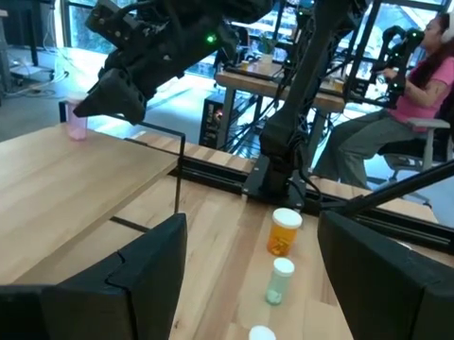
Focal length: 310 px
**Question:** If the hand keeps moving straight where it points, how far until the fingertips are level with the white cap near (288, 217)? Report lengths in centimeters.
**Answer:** 32.8 cm

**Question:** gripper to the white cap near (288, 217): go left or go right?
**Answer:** right

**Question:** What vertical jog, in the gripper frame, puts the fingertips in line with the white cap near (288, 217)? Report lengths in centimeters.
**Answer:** down: 17.3 cm

